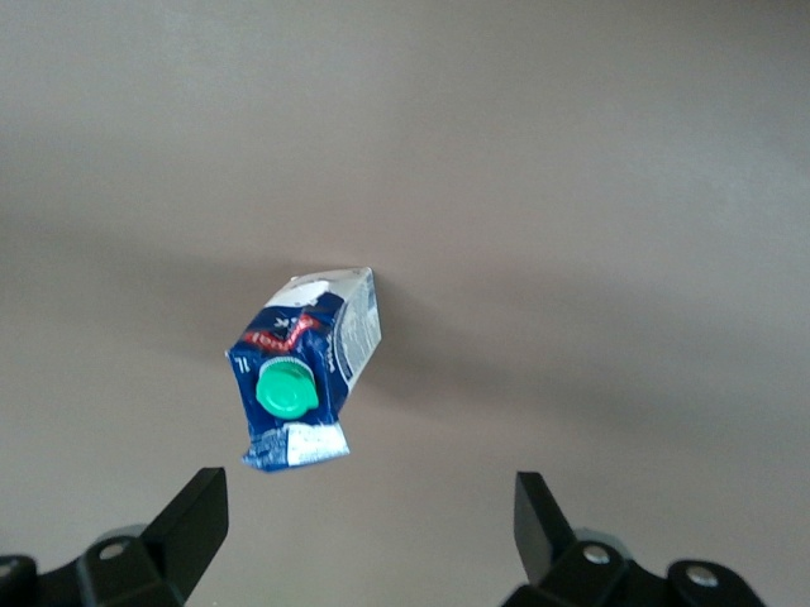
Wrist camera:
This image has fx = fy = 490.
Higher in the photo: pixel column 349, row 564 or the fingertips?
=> the fingertips
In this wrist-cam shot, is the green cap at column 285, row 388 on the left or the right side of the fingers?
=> left
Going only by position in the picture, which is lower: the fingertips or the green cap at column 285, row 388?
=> the fingertips
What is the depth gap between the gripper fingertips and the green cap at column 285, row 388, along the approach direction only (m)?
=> 0.103 m
